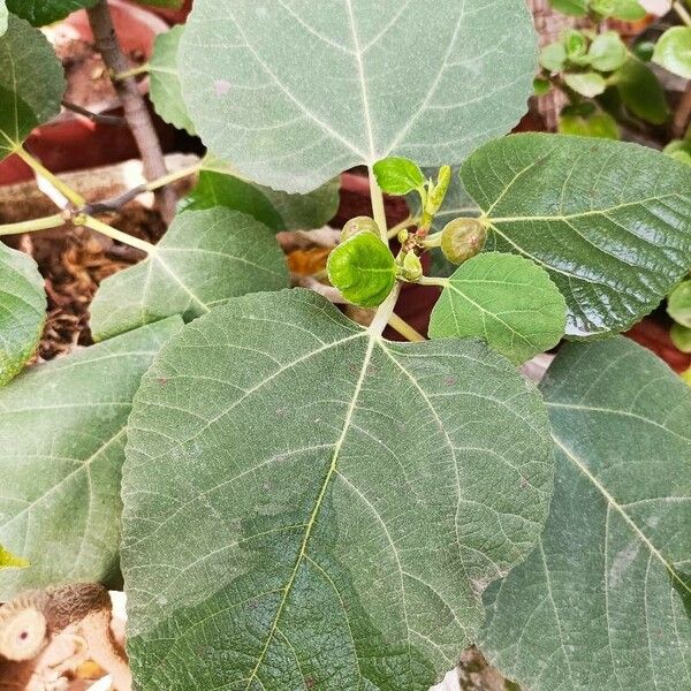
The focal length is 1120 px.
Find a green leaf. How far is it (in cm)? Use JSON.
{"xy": [190, 272], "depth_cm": 40.1}
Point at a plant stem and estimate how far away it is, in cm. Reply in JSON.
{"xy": [115, 234], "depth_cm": 40.0}
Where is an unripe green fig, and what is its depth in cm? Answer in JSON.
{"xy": [463, 240], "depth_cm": 35.4}
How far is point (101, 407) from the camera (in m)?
0.365
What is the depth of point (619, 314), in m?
0.357
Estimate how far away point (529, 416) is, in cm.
33.7
